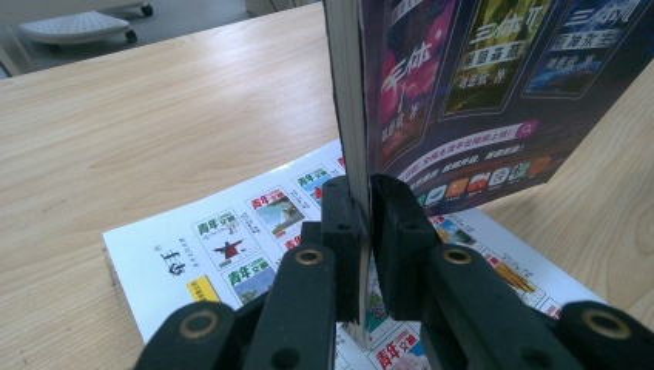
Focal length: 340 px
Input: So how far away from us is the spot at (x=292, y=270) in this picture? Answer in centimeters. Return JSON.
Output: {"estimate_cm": 6.9}
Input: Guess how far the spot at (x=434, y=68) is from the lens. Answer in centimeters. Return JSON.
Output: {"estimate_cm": 9.9}
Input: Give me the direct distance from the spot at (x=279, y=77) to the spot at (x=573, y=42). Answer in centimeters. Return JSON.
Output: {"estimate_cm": 26.7}
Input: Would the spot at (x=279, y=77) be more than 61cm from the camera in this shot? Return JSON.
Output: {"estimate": false}
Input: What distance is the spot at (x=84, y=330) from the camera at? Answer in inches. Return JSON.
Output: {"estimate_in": 6.6}
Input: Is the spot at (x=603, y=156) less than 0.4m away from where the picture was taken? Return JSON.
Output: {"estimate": true}
